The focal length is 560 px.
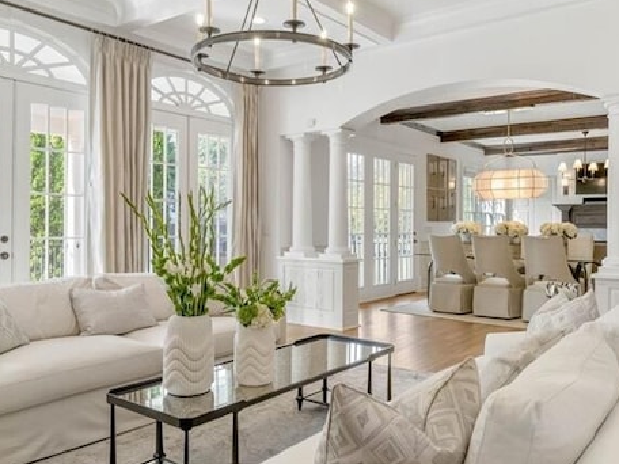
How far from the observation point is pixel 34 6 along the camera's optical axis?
4.66 m

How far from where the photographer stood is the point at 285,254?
22.2ft

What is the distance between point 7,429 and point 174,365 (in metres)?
0.95

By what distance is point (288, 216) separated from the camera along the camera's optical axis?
698 cm

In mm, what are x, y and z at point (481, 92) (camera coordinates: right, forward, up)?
(2255, 7295, 1825)

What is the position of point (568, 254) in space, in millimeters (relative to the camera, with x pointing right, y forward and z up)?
(3552, 7609, -308)

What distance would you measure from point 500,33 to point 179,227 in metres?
3.62

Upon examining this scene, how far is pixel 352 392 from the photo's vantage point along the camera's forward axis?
1.25 metres

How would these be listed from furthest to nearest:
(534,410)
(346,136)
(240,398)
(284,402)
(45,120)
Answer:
(346,136) > (45,120) > (284,402) > (240,398) > (534,410)

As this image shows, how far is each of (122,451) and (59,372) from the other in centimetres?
53

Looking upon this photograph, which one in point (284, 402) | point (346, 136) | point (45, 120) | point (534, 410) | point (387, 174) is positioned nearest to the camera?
point (534, 410)

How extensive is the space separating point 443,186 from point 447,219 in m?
0.64

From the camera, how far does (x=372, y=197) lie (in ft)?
28.8

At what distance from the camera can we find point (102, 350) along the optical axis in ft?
10.3

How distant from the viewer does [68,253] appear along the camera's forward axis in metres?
5.08

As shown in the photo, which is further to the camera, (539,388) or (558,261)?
(558,261)

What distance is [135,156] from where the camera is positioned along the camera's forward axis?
17.5 feet

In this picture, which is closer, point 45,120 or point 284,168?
point 45,120

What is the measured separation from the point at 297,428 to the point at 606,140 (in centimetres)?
954

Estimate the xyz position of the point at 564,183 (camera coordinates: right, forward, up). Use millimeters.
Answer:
(5080, 11068, 960)

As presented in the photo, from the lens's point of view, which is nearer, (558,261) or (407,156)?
(558,261)

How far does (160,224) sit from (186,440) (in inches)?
36.6

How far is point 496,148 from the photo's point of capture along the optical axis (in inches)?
482
